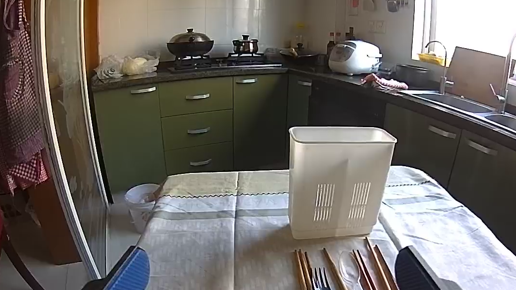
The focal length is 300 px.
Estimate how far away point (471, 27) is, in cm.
131.2
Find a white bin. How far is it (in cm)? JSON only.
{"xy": [339, 167], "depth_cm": 39.0}
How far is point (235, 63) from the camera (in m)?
1.97
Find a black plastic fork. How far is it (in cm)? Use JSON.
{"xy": [320, 285], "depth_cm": 34.8}
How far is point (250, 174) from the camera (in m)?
0.64
